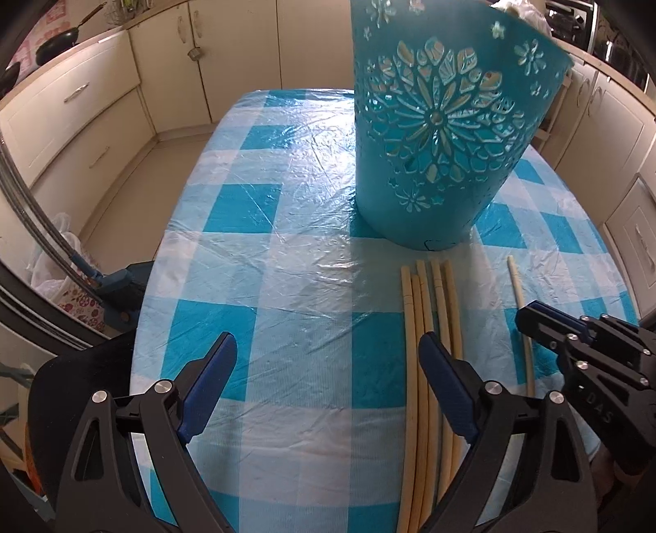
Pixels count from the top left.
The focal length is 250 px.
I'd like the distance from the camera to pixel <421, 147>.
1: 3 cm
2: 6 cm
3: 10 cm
3

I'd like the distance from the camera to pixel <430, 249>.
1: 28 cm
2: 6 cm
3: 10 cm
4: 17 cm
4

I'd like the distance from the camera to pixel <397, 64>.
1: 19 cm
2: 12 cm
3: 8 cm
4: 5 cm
3

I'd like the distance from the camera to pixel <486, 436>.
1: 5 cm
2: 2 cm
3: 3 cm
1

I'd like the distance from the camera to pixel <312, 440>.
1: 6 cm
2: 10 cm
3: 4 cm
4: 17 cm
2

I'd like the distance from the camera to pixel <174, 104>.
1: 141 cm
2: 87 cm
2

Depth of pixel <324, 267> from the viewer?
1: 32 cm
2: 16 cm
2

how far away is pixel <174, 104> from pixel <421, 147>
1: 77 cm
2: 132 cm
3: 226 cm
2

